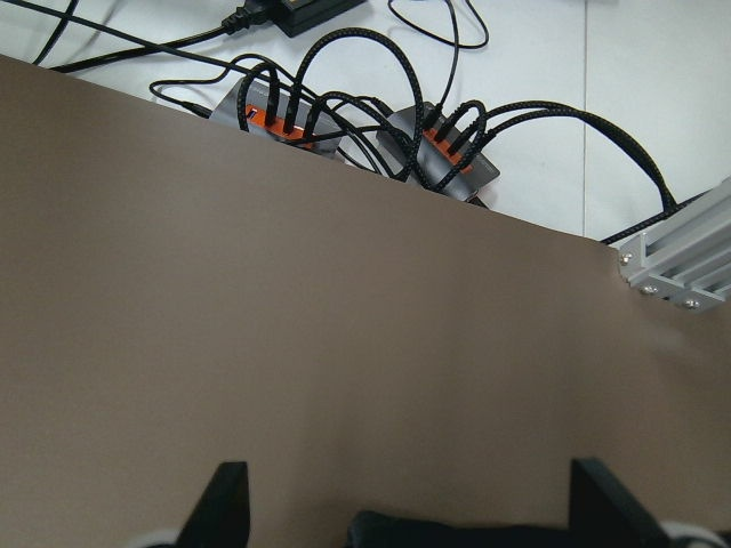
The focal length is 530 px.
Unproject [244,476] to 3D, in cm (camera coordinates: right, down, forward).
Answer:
(-3.2, 5.3, 14.1)

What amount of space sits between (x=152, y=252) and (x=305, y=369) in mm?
109

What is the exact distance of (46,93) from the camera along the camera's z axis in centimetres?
33.3

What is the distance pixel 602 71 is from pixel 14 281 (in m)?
0.598

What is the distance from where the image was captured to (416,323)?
0.316 m

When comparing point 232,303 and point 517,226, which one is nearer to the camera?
point 232,303

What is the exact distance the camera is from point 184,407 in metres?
0.268

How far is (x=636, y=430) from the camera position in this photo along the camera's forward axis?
322 mm

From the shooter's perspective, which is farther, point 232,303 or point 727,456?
point 727,456

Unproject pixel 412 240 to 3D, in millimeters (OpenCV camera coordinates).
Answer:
(30, -24, 339)

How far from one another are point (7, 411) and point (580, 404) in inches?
12.08

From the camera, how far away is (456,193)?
0.439 metres

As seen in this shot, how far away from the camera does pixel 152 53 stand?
439mm

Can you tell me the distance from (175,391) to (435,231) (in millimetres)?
184

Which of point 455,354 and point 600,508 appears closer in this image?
point 600,508

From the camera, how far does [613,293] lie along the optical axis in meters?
0.363

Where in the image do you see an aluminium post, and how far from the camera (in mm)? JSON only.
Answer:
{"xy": [674, 256], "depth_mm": 341}

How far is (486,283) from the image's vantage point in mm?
338
